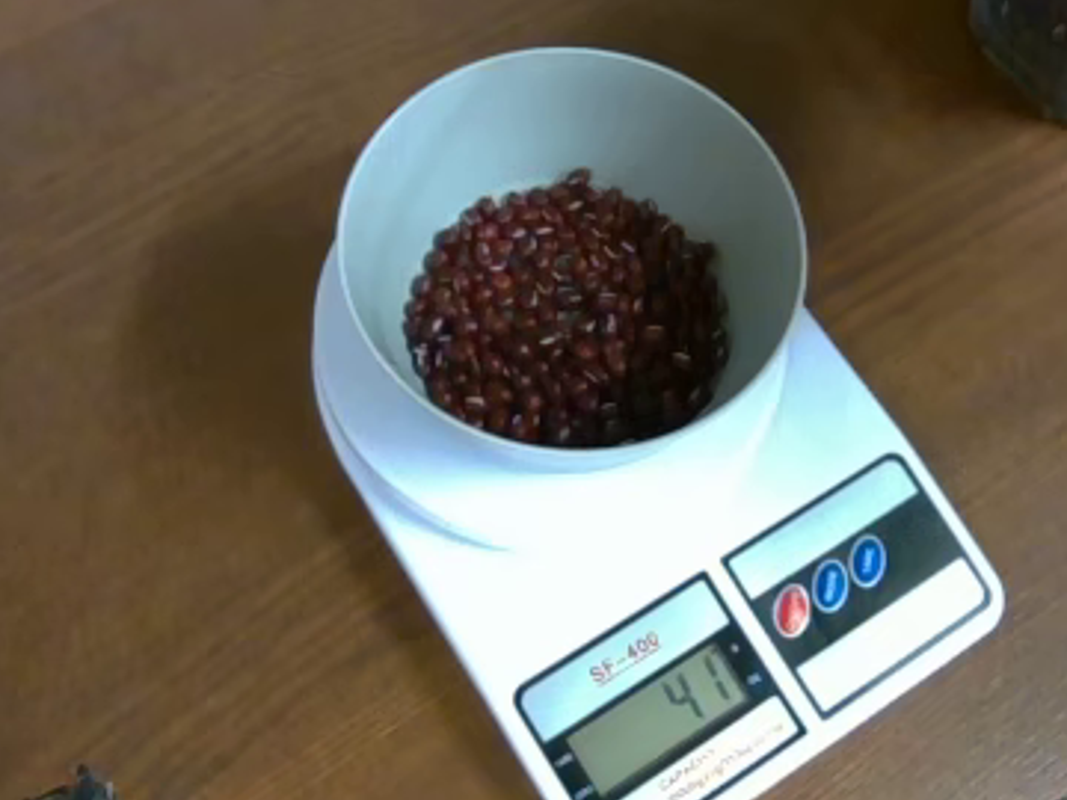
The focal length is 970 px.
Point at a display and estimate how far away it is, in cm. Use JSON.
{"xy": [683, 703], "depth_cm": 27.7}
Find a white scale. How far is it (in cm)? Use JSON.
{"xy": [700, 600], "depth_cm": 28.4}
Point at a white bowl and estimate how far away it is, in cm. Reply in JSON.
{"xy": [537, 114], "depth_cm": 27.6}
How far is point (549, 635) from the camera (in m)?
0.277
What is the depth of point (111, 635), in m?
0.292
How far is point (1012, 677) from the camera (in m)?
0.304
